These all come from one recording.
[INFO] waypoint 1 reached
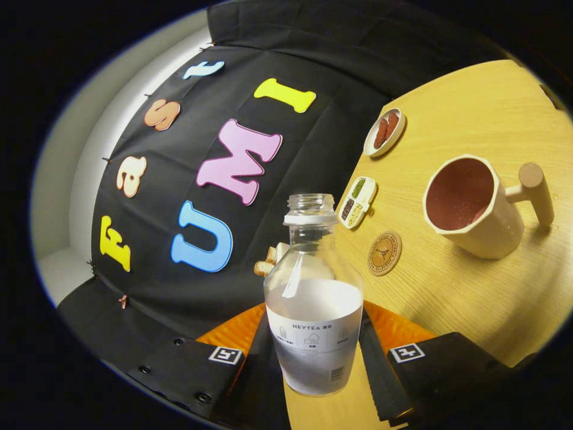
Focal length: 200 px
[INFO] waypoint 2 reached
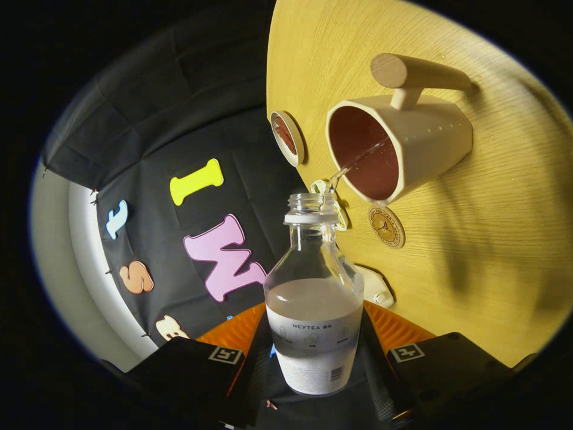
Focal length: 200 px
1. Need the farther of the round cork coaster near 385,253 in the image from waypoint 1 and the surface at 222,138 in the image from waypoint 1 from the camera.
I'd go with the surface at 222,138 in the image from waypoint 1.
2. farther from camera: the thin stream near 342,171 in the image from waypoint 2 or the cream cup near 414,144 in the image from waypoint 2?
The thin stream, it's more distant.
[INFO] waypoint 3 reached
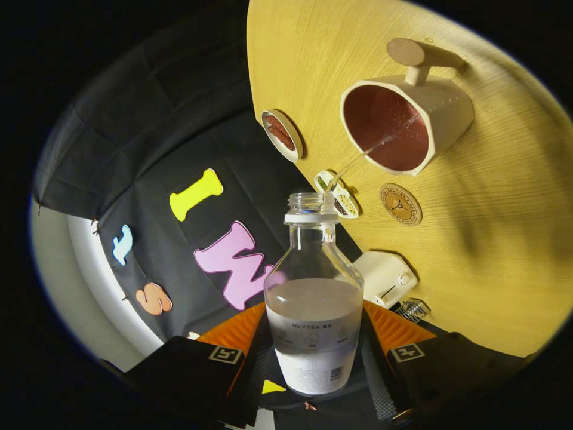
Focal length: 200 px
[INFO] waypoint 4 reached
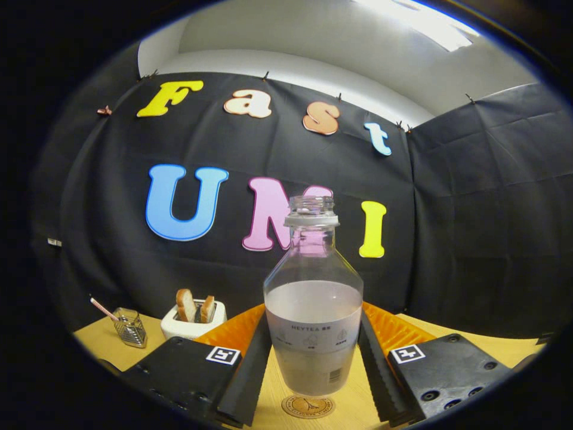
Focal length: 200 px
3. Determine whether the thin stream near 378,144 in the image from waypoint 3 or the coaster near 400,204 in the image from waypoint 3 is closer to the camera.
The thin stream is nearer the lens.
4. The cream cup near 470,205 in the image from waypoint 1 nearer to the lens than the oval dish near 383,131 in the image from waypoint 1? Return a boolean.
true
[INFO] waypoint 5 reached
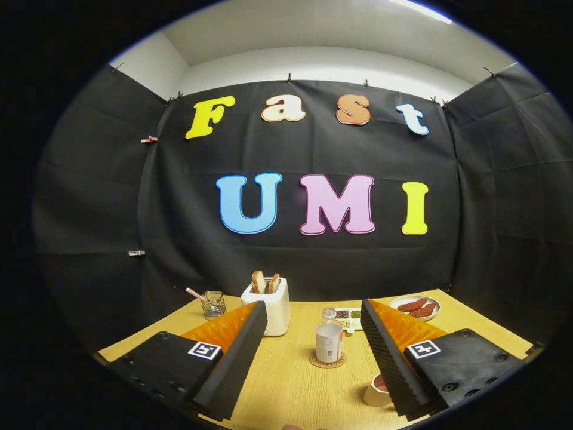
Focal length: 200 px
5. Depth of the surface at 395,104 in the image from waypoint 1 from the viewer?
Its depth is about 571 mm.
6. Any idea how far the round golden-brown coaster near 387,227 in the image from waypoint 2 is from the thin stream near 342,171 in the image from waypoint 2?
216 mm
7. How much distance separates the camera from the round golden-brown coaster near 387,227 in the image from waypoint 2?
Somewhere near 312 mm.
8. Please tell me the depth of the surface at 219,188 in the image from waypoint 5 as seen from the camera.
863 mm from the camera.
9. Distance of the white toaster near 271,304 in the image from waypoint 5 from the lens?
Close to 460 mm.
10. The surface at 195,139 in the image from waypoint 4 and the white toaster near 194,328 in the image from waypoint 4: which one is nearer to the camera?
The white toaster near 194,328 in the image from waypoint 4 is closer to the camera.
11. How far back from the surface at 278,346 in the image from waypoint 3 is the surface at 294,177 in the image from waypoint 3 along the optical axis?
The surface at 294,177 in the image from waypoint 3 sits 704 mm further back.
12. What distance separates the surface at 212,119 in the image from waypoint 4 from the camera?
The surface at 212,119 in the image from waypoint 4 sits about 695 mm away.
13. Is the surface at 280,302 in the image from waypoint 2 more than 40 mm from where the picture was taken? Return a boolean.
true
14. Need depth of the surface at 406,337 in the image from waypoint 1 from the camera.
Maybe 70 mm.
